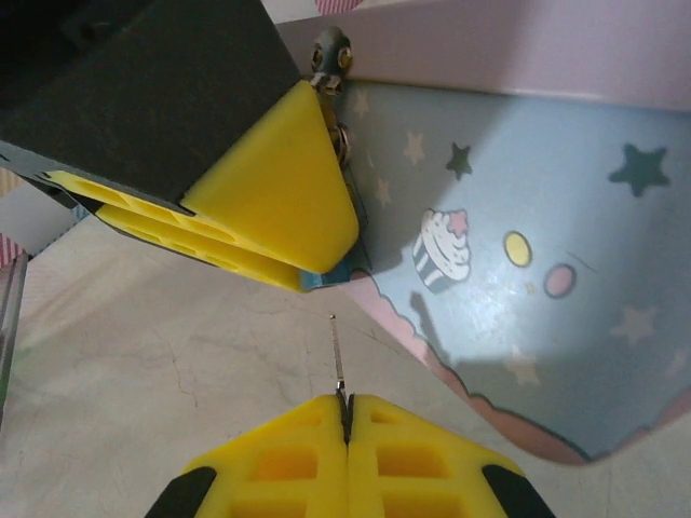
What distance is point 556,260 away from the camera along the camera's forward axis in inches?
2.61

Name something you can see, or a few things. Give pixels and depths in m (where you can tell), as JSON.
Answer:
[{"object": "pale blue tin", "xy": [517, 247], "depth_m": 0.072}, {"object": "padlock", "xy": [323, 278], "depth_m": 0.108}, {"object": "thin silvery key", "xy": [336, 351]}]

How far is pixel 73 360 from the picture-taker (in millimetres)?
350

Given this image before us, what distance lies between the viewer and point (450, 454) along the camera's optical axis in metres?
0.067

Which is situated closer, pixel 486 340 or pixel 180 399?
pixel 486 340

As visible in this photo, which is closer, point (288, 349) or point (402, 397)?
point (402, 397)

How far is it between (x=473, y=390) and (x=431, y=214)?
37 mm

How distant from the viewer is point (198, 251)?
0.390 ft

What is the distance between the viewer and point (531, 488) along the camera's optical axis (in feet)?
0.192

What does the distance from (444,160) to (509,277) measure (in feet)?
0.084

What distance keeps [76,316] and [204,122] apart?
15.92 inches

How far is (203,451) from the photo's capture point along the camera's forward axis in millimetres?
223

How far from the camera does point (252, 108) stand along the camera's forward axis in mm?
84

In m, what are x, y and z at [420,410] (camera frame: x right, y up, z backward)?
(0.035, -0.065, -0.183)

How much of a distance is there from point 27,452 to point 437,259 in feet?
1.131

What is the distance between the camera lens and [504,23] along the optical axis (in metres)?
0.065

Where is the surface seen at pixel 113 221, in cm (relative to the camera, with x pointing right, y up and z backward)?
(-6.5, 1.1, -12.0)

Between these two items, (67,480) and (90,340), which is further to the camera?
(90,340)
